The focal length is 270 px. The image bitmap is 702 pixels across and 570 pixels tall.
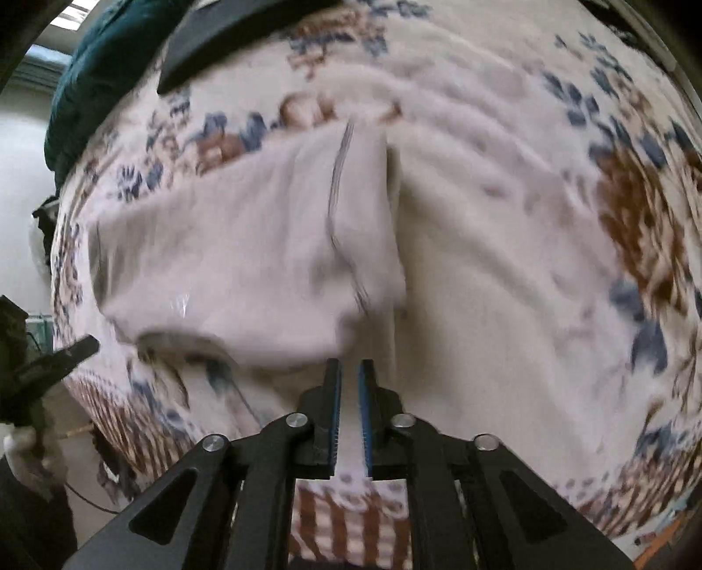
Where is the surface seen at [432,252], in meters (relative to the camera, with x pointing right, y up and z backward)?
(0.055, 0.029, -0.173)

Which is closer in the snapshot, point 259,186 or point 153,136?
point 259,186

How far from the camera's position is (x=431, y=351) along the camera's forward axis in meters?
0.168

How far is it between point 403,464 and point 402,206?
161 millimetres

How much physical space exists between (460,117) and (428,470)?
0.228 metres

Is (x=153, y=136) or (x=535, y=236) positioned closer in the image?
(x=535, y=236)

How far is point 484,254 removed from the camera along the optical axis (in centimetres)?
16.2

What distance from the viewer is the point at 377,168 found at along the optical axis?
0.495ft

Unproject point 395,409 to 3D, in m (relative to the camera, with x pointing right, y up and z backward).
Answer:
(0.015, -0.037, -0.084)

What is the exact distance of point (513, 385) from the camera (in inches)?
5.84

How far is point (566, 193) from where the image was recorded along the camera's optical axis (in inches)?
5.61

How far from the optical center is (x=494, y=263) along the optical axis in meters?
0.160

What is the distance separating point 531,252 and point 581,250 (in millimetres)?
44

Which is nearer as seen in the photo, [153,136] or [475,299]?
[475,299]

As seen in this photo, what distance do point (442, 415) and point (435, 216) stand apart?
0.437ft

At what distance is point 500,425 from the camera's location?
14.8 cm

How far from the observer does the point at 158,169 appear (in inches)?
10.87
